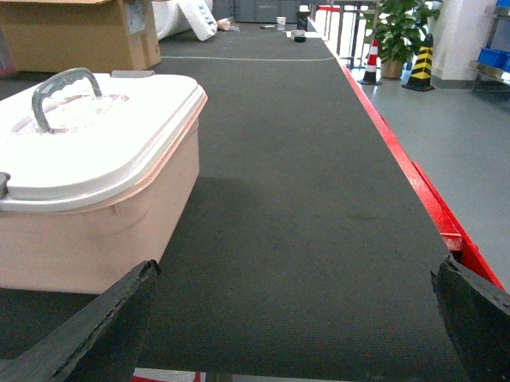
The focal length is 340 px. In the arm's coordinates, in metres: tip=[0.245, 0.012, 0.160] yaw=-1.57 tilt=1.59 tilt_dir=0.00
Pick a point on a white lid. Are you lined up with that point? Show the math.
White lid: pixel (104, 146)
Where the gripper would land, going straight down: below the picture
Offset right in the picture ≈ -0.155 m
Offset up in the picture ≈ 0.207 m
Picture right, in the arm's axes = (cos(yaw), sin(yaw)) = (cos(-1.57), sin(-1.57)) = (0.001, -1.000)
Picture up, in the arm's axes = (-sin(yaw), cos(yaw)) = (1.000, 0.001)
Move = offset right × picture right + offset up × picture up = -0.155 × (0.001, -1.000) + 0.207 × (1.000, 0.001) = (0.207, 0.155) m
Target = tip + move = (0.245, 0.012) + (0.207, 0.155) = (0.452, 0.167) m
Distance to move = √(0.207² + 0.155²) = 0.259 m
Lined up (within 0.02 m)? 0.259 ≥ 0.02, so no
